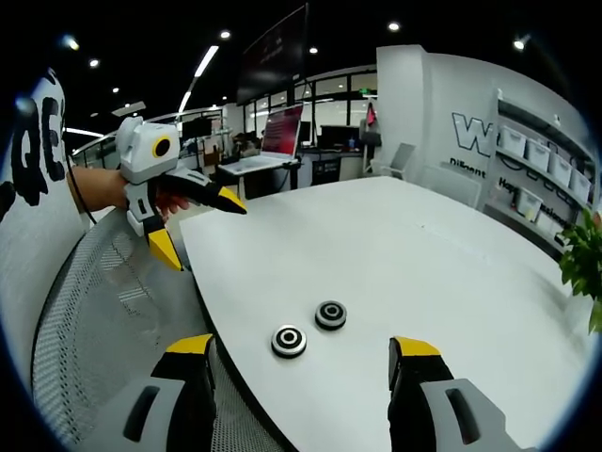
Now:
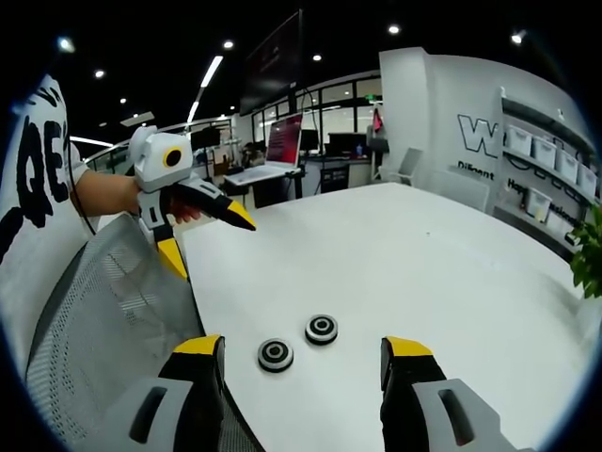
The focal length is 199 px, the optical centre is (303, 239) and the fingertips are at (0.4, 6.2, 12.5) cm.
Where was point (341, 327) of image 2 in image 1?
[348, 313]
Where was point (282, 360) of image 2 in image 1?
[296, 346]
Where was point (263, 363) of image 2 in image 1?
[278, 348]
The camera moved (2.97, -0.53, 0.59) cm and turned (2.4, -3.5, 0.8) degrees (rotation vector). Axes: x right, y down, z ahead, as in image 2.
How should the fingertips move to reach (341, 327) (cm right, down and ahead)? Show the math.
Match in image 1: (348, 313)
Lens distortion: small
With the camera's turn undone = (348, 313) rotated by (-2.4, 3.5, -0.8) degrees = (363, 323)
Shift in x = 363 - 341 = 22 px
Pixels from centre = 363 - 303 = 60 px
Depth = (focal length × move right - pixels from centre × move ahead) / shift = (199 × 2.97 - 60 × 0.59) / 22 = (591.03 - 35.4) / 22 = 555.63 / 22 = 25.3 cm
Right of the camera ≈ 5.3 cm
Down from the camera ≈ 12.1 cm
From the fingertips = (right, down, depth) - fingertips = (5.3, 12.1, 25.3) - (0.4, 6.2, 12.5) = (4.9, 5.9, 12.8) cm
Would closing now pinch that exact spot? no
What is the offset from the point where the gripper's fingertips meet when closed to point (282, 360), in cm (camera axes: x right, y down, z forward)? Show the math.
Match in image 1: (296, 346)
Lens distortion: too large to triangulate
Estimated depth ≈ 19.4 cm
Right of the camera ≈ -2.3 cm
Down from the camera ≈ 13.6 cm
From the fingertips = (right, down, depth) - fingertips = (-2.3, 13.6, 19.4) - (0.4, 6.2, 12.5) = (-2.7, 7.4, 6.9) cm
Would closing now pinch that exact spot? no
